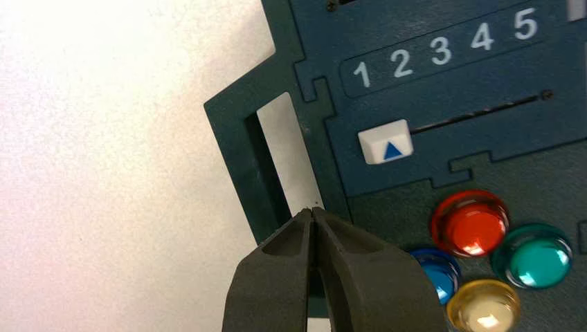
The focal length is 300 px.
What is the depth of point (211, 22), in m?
0.20
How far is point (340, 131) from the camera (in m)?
0.13
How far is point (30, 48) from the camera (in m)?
0.21
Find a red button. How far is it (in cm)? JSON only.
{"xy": [469, 223], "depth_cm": 13.2}
